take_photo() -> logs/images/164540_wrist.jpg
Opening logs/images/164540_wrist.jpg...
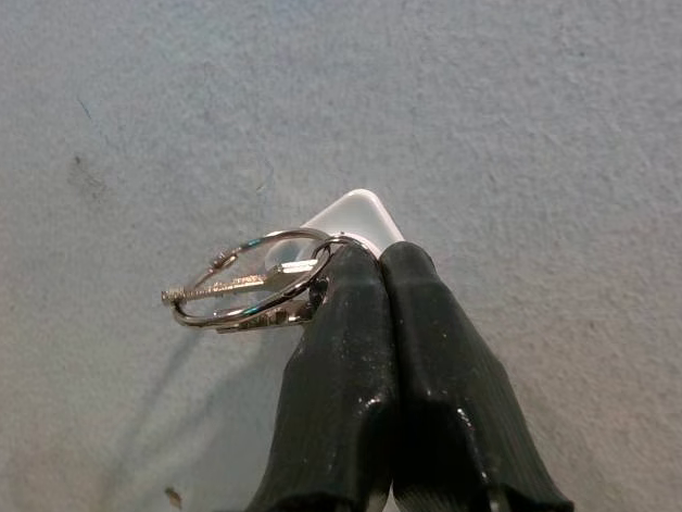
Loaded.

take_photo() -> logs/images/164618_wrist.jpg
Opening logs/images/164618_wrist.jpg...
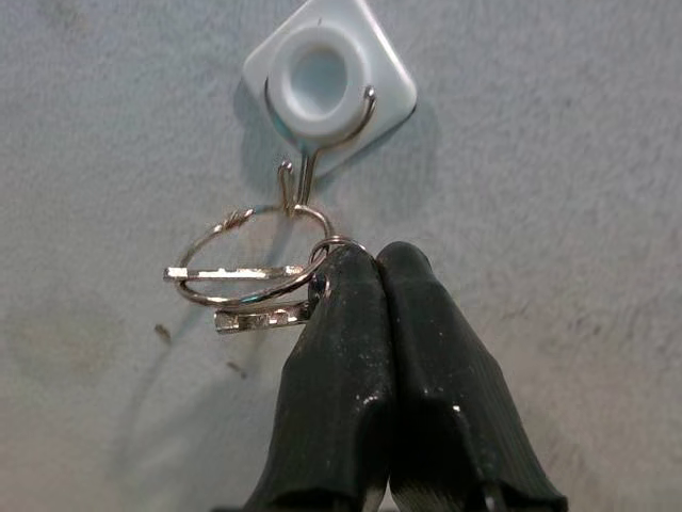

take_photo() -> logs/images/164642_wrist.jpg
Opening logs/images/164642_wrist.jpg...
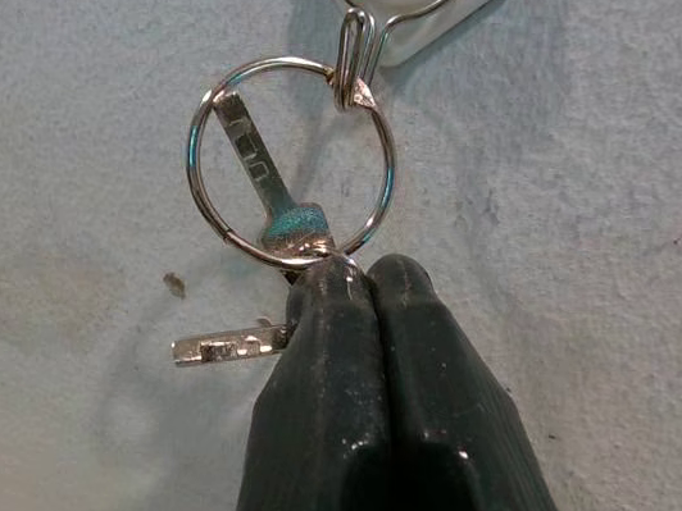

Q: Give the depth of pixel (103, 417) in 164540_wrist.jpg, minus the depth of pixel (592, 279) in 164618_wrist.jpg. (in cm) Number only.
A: 6.0
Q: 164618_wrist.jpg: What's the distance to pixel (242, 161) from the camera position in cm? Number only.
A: 13.5
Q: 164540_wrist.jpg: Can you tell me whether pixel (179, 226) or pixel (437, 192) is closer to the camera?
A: pixel (437, 192)
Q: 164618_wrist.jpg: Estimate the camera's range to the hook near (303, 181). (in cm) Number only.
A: 12.8
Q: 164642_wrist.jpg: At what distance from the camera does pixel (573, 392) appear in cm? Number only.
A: 12.0
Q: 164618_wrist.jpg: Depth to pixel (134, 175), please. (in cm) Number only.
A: 15.5
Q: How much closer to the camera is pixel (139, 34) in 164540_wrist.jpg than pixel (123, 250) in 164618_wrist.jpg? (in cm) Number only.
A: 2.4
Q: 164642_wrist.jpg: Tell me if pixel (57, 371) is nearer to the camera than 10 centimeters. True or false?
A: false
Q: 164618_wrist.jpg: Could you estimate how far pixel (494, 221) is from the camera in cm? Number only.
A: 11.4
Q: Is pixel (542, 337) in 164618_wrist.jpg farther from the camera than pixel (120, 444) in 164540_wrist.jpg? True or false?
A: false
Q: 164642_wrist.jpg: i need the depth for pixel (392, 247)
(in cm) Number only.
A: 12.2
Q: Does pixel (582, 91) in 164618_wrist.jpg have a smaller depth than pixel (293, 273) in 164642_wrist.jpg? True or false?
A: true
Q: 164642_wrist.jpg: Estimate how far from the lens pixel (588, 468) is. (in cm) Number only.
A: 12.3
